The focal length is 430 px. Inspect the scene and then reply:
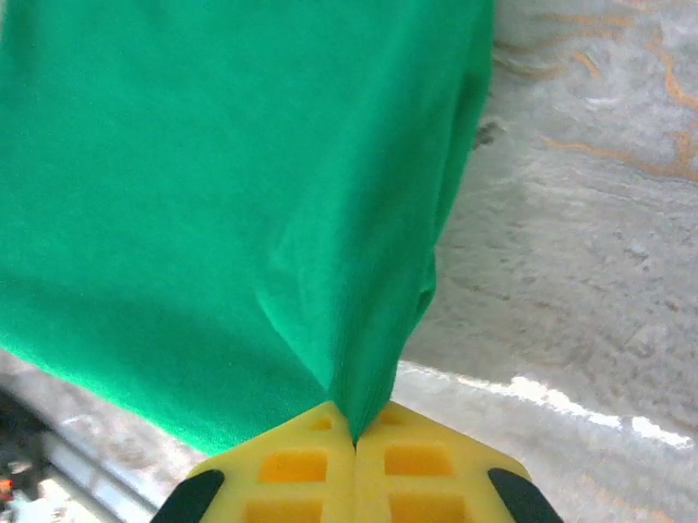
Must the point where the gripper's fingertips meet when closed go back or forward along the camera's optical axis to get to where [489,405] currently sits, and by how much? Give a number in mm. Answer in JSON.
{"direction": "forward", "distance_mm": 35}

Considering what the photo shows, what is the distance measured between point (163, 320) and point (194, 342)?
1.9 centimetres

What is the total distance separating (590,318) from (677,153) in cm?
4.4

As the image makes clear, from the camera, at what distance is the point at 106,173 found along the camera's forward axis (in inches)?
7.53

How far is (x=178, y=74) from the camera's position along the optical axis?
0.545ft

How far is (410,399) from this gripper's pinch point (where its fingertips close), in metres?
0.055

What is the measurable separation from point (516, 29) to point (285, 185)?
0.084 meters

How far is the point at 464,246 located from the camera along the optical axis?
12.7 centimetres

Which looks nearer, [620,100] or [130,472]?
[620,100]

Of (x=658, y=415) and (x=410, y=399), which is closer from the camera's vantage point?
(x=658, y=415)

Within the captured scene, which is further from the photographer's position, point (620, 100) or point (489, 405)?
point (489, 405)

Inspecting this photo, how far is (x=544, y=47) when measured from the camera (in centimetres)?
10.9

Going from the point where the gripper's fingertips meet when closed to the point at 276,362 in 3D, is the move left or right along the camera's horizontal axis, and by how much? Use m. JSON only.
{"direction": "left", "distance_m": 0.027}

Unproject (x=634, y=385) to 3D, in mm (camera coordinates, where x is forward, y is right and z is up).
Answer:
(107, 72, -31)

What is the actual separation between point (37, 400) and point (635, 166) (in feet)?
1.289

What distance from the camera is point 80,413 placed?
10.98 inches

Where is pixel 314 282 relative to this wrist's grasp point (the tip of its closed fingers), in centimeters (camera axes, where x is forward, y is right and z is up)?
(3.9, -1.2, 2.9)

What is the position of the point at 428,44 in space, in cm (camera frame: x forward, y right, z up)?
(11.6, 2.1, 6.0)

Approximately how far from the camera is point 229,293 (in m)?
0.162

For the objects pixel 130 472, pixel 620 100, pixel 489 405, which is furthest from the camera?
pixel 130 472

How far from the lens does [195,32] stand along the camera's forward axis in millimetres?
159

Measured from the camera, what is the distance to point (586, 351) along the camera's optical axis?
11.2cm

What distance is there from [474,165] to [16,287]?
0.711ft

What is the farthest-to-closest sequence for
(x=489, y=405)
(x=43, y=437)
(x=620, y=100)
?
(x=43, y=437) > (x=489, y=405) > (x=620, y=100)

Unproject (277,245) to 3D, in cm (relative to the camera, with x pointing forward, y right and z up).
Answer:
(15.1, -2.6, 0.6)

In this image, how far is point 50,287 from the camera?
0.651 feet

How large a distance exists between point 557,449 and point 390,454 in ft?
0.243
